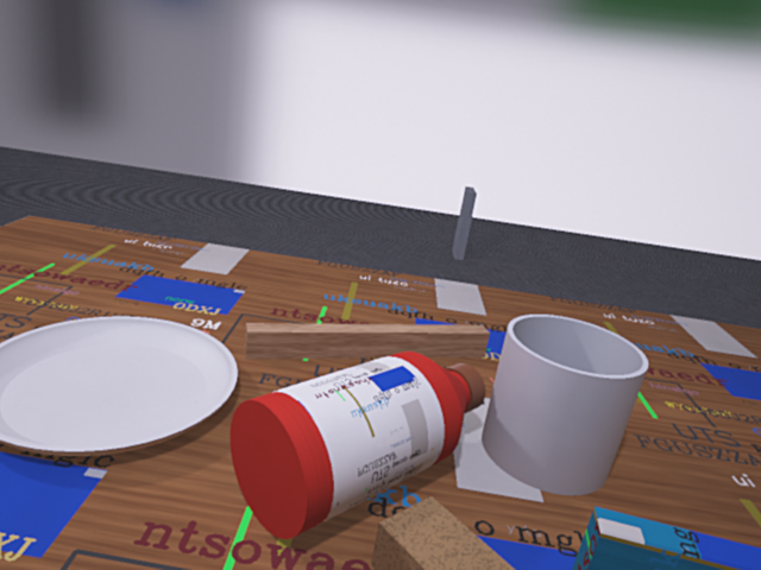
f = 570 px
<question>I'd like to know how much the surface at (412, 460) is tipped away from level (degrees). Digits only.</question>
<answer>89</answer>
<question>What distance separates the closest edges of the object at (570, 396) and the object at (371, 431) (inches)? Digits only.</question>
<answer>0.2</answer>
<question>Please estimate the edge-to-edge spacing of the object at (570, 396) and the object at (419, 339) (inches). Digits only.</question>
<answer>3.3</answer>
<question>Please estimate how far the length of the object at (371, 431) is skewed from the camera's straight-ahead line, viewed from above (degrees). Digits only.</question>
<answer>44</answer>
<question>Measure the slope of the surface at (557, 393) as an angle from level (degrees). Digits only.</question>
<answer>90</answer>
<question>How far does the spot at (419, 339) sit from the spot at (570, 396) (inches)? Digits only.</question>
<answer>6.5</answer>
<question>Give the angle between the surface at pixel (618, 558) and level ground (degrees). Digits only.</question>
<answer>90</answer>
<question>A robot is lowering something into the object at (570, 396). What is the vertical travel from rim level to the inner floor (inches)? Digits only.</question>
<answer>2.8</answer>
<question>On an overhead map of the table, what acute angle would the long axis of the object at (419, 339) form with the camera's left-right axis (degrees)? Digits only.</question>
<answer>17</answer>
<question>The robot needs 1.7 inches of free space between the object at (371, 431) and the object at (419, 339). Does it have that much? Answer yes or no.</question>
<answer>Yes.</answer>
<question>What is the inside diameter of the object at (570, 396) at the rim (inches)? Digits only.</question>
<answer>2.9</answer>
